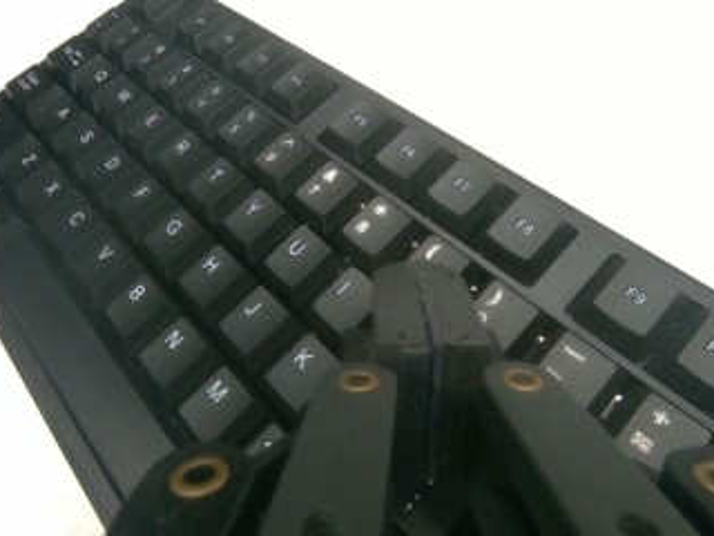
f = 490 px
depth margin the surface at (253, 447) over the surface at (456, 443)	1 inch
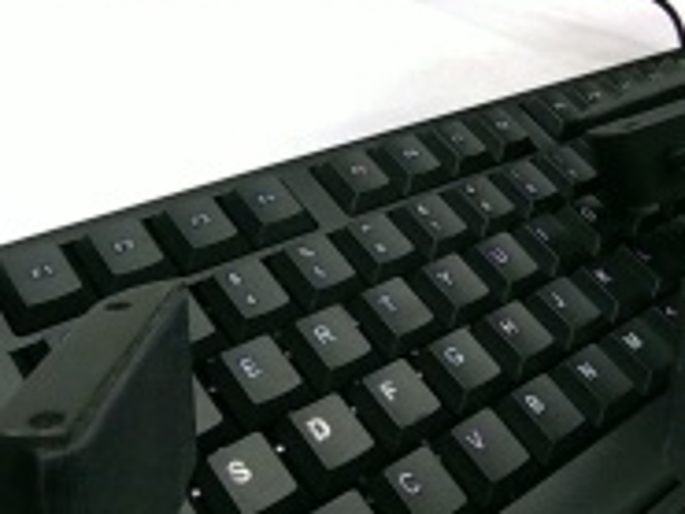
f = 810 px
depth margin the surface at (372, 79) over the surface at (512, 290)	3 inches
